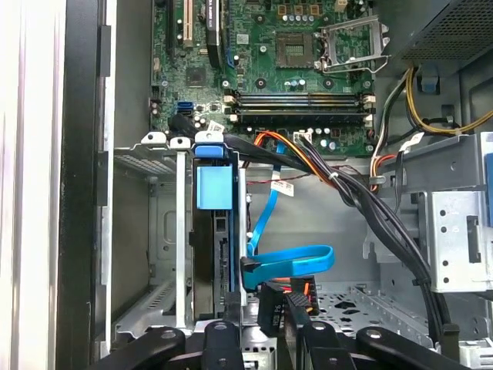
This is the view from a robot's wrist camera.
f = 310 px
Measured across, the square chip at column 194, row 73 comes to 2.2 cm.
